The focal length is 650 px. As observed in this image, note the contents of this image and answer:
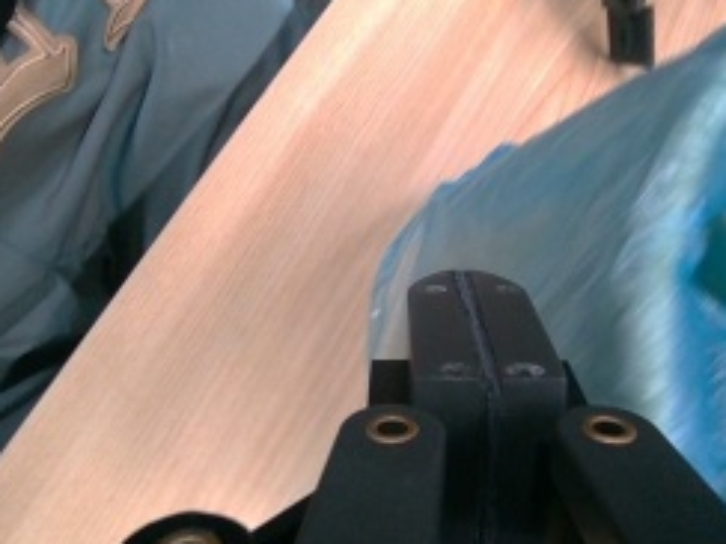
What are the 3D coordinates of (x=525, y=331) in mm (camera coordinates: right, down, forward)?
(23, 9, 91)

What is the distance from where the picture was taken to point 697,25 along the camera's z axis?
1.291 ft

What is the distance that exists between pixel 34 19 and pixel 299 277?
0.19 m

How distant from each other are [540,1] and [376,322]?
21.3 cm

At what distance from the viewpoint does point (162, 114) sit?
37.7 centimetres

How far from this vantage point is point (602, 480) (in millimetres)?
61

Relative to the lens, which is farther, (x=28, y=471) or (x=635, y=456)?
(x=28, y=471)

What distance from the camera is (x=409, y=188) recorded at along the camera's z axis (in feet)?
1.05

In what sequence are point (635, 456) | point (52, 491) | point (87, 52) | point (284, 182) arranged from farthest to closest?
point (87, 52) > point (284, 182) > point (52, 491) > point (635, 456)

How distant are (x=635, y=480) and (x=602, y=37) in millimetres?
364

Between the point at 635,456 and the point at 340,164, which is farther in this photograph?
the point at 340,164

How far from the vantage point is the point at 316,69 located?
1.054 ft

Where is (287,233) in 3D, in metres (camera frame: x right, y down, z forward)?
(-0.034, -0.018, 0.301)

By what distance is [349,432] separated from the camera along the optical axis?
7.1cm

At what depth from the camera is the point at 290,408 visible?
0.29m

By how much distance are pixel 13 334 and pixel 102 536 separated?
5.86 inches

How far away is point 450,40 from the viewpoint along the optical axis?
34.4 centimetres

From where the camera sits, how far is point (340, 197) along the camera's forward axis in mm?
311

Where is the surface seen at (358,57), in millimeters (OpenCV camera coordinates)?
(-2, -108, 328)

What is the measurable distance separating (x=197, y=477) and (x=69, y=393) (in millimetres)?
61

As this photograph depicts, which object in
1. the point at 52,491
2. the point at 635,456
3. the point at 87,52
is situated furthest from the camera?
the point at 87,52

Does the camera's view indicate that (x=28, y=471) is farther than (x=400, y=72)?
No

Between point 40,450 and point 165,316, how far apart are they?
0.07m
